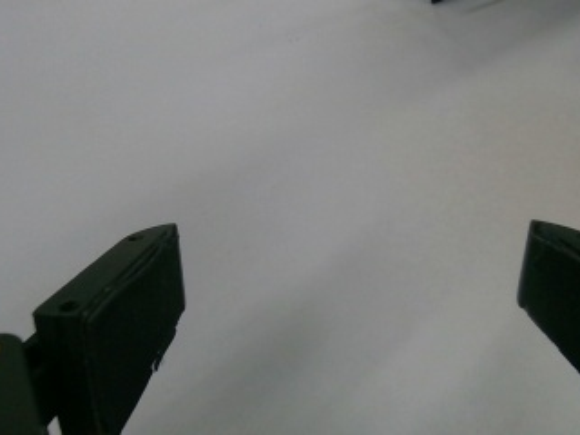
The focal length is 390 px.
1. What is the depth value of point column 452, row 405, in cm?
14.2 cm
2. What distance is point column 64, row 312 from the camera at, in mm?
62 mm
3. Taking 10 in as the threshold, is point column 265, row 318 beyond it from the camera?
No
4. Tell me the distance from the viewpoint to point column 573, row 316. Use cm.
7.5 cm
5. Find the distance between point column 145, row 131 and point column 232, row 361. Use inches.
5.3 in
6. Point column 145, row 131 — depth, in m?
0.217 m
